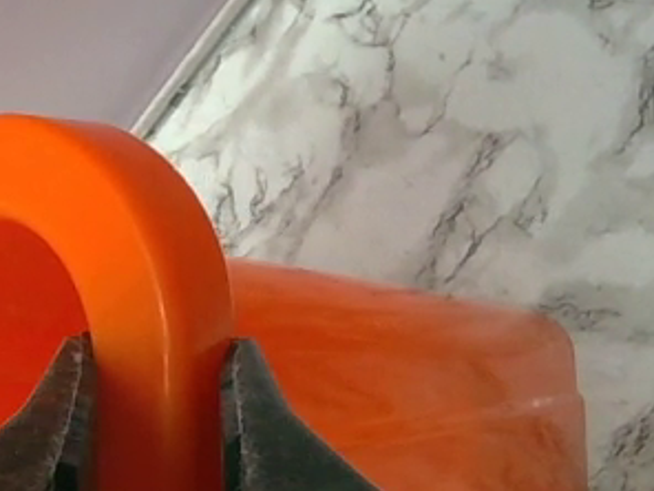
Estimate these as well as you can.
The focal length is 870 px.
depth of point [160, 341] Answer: 12.3 centimetres
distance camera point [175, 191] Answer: 13.6 centimetres
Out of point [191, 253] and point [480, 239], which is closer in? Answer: point [191, 253]
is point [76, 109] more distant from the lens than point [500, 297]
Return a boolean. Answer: true
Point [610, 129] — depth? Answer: 46.8 centimetres
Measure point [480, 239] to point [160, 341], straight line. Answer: 39.0 centimetres
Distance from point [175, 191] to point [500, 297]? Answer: 37.4 centimetres
